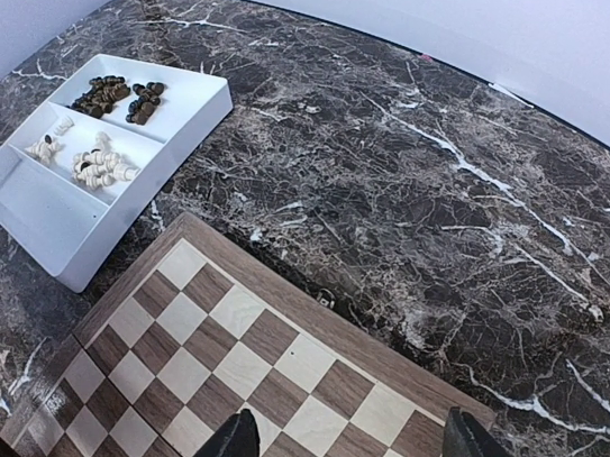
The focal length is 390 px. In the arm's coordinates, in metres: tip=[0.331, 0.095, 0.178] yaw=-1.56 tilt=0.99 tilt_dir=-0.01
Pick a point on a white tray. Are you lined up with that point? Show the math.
White tray: pixel (69, 225)
Spot straight below the gripper: (344, 442)
Gap right in the image ~ -0.283 m
Gap up in the image ~ 0.173 m
Image right, in the arm's axes = (cos(yaw), sin(yaw)) = (cos(-1.56), sin(-1.56)) = (0.011, -1.000)
Image up, in the arm's axes = (-sin(yaw), cos(yaw)) = (1.000, 0.011)
Move = gap right * image right + gap up * image up = -0.283 * (0.011, -1.000) + 0.173 * (1.000, 0.011) = (0.170, 0.285) m
New position = tip + move = (0.331, 0.095) + (0.170, 0.285) = (0.501, 0.380) m
Length of the move = sqrt(0.170**2 + 0.285**2) = 0.332 m
Lined up (within 0.02 m)? 0.332 >= 0.02, so no
